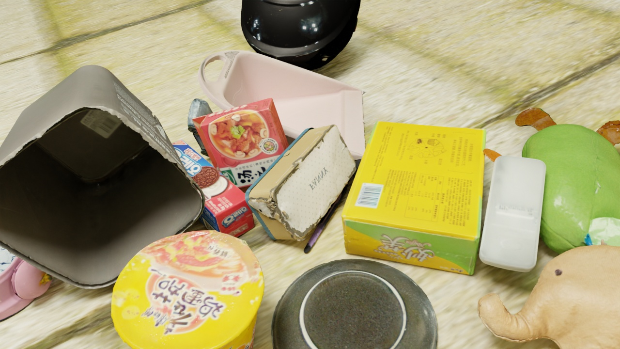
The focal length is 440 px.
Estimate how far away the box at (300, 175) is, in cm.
60.8
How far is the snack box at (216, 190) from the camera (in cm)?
65.4
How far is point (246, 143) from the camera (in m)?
0.626
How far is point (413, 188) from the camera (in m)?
0.550
